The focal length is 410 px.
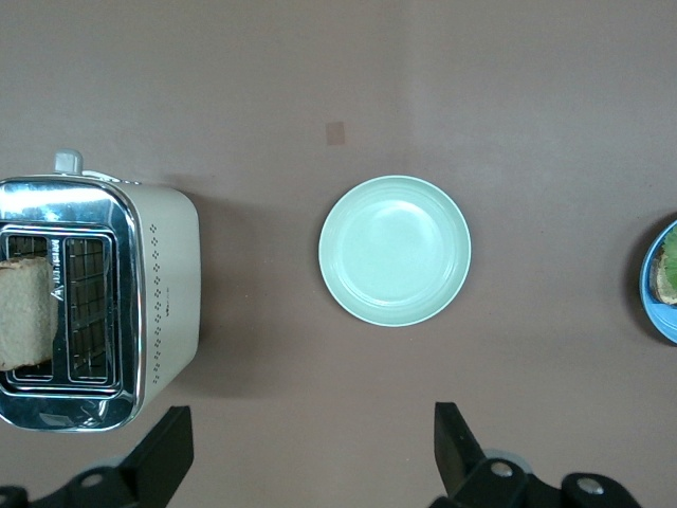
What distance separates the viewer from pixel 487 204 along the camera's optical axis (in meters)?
0.552

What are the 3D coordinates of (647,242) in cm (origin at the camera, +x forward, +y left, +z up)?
(55.9, -42.1, 2.2)

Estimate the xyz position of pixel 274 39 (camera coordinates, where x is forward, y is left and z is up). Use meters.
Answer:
(0.526, 0.087, 0.282)

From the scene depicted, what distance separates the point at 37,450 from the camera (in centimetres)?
59.1

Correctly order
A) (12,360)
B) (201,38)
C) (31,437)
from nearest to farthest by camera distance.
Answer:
1. (12,360)
2. (201,38)
3. (31,437)

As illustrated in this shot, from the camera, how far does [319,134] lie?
54.0cm

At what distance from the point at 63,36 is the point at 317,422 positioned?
2.025 ft

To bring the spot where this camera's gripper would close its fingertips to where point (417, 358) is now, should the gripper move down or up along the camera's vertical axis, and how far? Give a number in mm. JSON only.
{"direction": "down", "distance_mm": 78}

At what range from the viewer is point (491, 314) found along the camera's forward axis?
570 millimetres

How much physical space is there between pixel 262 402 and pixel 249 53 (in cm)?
47.5

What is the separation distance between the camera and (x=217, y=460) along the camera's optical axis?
0.595 metres

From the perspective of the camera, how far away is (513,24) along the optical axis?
525mm

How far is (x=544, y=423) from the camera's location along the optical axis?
0.590 m

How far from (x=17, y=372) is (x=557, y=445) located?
679 millimetres

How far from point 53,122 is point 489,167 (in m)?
0.581

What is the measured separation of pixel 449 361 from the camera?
1.895 feet

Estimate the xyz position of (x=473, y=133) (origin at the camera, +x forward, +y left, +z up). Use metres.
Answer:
(0.541, -0.174, 0.165)

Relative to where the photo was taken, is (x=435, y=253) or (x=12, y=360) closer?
(x=12, y=360)

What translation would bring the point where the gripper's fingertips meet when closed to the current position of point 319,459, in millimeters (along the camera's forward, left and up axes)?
(431, 21, -231)

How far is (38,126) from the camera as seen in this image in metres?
0.537

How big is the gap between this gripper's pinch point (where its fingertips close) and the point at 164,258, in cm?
32.5

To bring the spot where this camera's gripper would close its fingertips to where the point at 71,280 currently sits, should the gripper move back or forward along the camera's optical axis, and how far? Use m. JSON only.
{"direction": "forward", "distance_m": 0.221}

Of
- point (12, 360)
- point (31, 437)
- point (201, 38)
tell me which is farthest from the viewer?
point (31, 437)

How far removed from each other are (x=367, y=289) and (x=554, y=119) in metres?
0.336

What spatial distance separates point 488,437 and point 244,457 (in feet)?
1.166

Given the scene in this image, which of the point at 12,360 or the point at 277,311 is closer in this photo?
the point at 12,360

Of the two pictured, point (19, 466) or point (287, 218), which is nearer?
point (287, 218)
